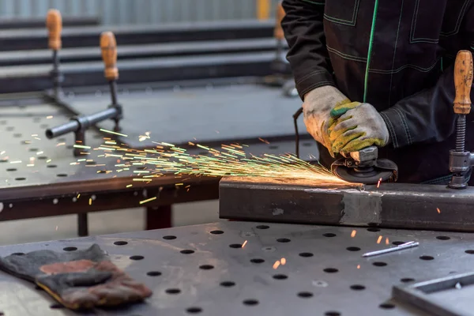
Give the depth of the work glove near (321, 112) relative to the camera. Use metres.
~2.41 m.
Give the depth of the metal pipe near (81, 122) relative to the camera. Use metres.
~2.86 m.
Give the depth of the metal rod on table near (392, 249) relative to the camera. Use metres.
~2.12 m.
